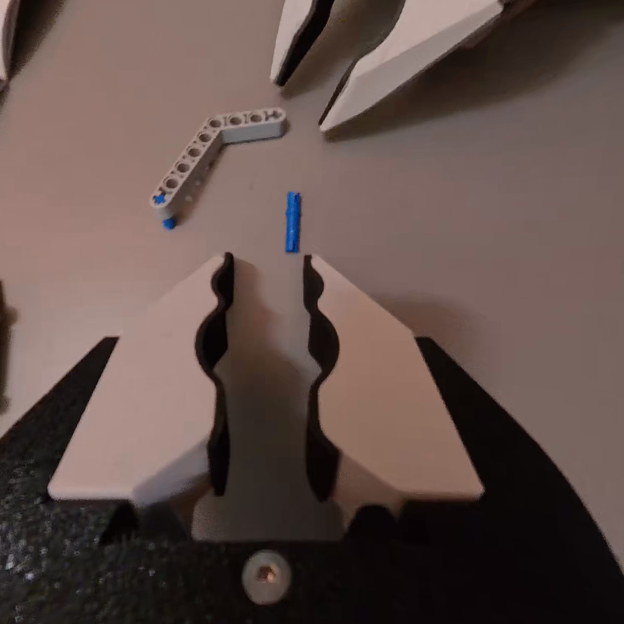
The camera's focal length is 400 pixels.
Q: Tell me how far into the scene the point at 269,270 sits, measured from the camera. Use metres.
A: 0.155 metres.
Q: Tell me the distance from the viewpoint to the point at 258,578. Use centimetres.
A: 5.3 centimetres.
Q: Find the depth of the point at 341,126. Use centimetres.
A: 16.8 centimetres.
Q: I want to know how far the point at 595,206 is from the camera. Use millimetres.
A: 181 millimetres.
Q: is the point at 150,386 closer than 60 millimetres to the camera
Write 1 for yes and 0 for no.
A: 0
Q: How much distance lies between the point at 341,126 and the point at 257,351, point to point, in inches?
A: 3.9 inches.
